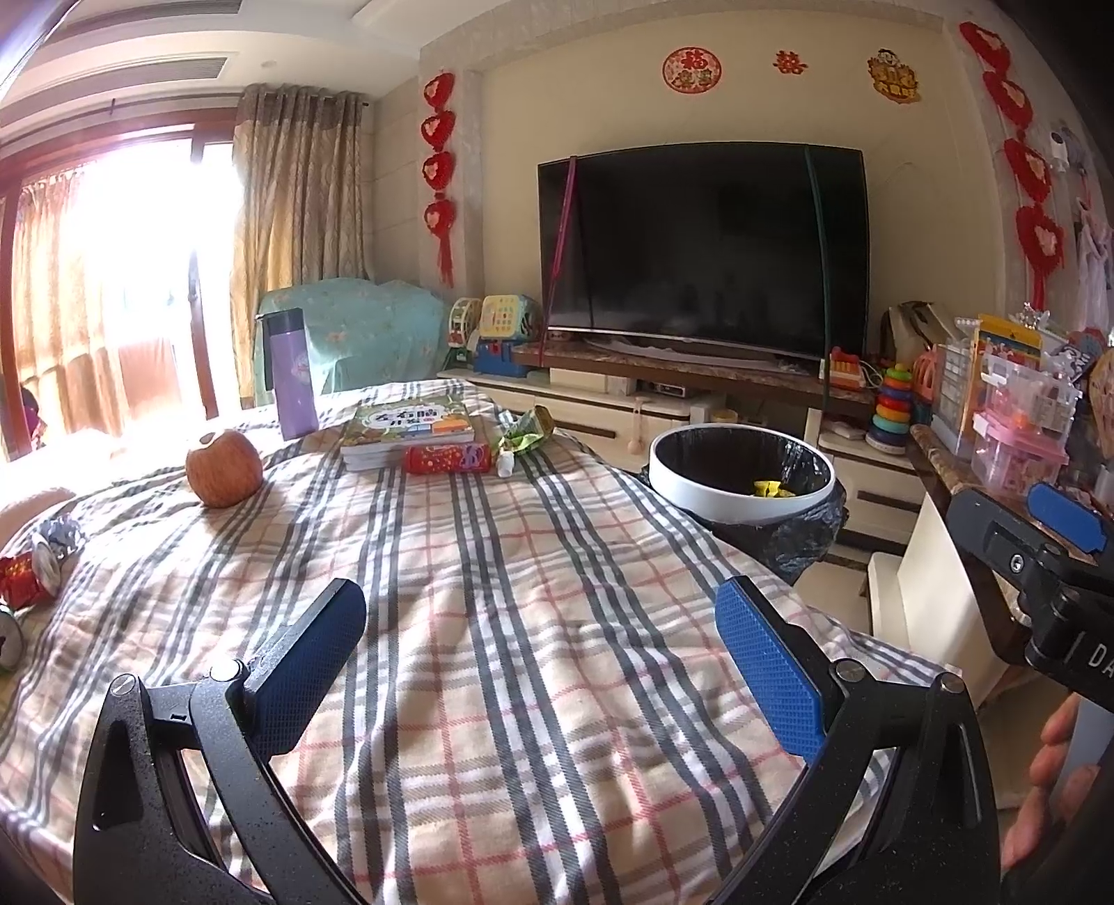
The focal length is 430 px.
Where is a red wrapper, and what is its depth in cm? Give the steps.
Location: (446, 460)
Edges: (404, 461), (493, 457)
Apparent span = sqrt((493 - 404)^2 + (461 - 457)^2) = 89 px
Physical span: about 9.7 cm
Distance from the camera = focal length * physical span / apparent span = 430 * 9.7 / 89 = 46.9 cm
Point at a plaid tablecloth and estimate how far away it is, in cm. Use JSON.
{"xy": [488, 627], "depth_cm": 24.4}
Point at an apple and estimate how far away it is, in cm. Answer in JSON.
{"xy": [223, 470], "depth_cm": 37.1}
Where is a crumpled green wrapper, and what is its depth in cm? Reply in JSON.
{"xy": [526, 436], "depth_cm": 47.4}
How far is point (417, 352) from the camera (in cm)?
187.0
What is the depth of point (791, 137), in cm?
100.5
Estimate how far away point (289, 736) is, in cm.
6.2
